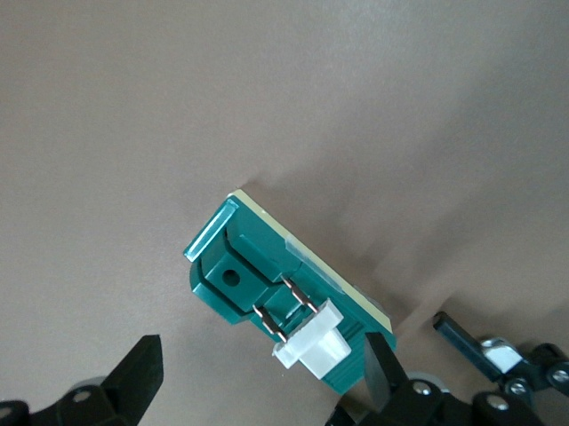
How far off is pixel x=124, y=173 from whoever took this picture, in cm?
21.0
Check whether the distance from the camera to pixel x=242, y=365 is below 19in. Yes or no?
yes
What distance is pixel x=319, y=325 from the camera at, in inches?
6.5
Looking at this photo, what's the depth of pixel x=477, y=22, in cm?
16.5
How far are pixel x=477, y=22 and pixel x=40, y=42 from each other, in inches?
9.4
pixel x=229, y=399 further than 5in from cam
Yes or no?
yes
